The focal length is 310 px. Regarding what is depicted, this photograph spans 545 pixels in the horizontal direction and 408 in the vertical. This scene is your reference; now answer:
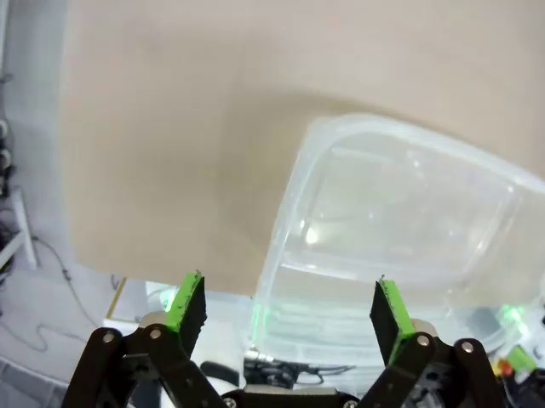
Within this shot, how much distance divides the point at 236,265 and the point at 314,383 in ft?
1.754

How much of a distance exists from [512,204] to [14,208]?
182.6 centimetres

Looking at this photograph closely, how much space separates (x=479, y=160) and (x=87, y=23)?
412 mm

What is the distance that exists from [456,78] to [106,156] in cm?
34.2

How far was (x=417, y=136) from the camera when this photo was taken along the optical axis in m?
0.269

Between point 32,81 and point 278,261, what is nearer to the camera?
point 278,261

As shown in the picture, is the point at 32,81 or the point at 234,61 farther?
the point at 32,81

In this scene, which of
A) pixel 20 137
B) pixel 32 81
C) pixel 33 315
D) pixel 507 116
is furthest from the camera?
pixel 33 315

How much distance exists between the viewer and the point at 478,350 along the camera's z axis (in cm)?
8.1

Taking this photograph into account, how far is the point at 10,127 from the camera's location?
992 mm

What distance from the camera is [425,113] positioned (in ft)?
0.847

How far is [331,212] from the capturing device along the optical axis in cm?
30.3

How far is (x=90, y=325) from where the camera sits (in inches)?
63.32

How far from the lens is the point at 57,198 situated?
118.7cm

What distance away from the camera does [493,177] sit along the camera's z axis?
0.959 ft

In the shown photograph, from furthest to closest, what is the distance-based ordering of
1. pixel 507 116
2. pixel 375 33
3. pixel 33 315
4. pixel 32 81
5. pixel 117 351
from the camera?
pixel 33 315 → pixel 32 81 → pixel 507 116 → pixel 375 33 → pixel 117 351

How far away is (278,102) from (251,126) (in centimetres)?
3.1

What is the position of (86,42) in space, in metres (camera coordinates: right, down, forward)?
(-0.164, -0.146, 0.209)

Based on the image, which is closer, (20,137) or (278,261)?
(278,261)

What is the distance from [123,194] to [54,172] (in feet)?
3.901

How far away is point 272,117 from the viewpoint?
0.839ft

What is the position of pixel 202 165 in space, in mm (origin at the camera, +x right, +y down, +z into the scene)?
(-63, -39, 273)

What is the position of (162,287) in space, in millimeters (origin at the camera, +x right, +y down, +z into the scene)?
(-187, 134, 490)
